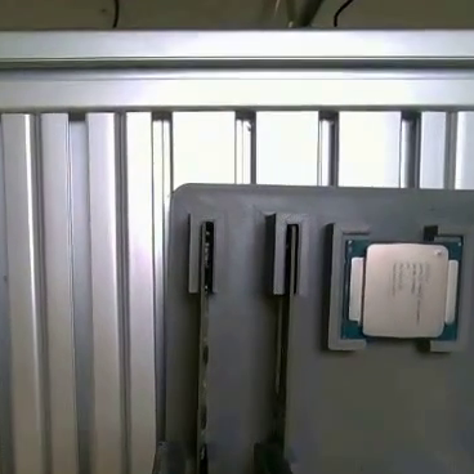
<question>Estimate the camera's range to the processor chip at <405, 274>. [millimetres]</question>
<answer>~225 mm</answer>
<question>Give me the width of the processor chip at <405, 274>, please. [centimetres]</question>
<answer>~3.8 cm</answer>
